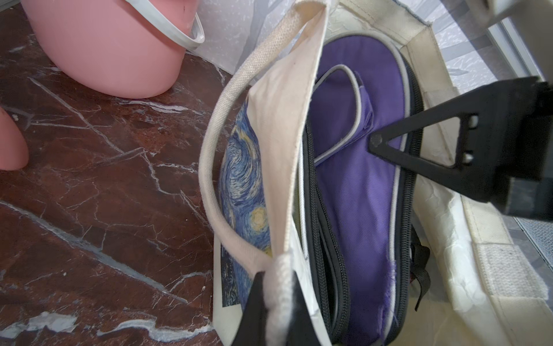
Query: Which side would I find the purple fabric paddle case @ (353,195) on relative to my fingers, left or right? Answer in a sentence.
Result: To line up with the purple fabric paddle case @ (353,195), the gripper must shift right.
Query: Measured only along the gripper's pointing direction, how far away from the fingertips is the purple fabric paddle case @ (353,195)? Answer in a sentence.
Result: For the fingertips to be even with the purple fabric paddle case @ (353,195), the arm must advance 8.2 cm.
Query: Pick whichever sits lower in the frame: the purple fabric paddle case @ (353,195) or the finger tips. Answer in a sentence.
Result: In the frame, the finger tips appear lower than the purple fabric paddle case @ (353,195).
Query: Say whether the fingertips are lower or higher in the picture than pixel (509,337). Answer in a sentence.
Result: The fingertips are higher in the picture.
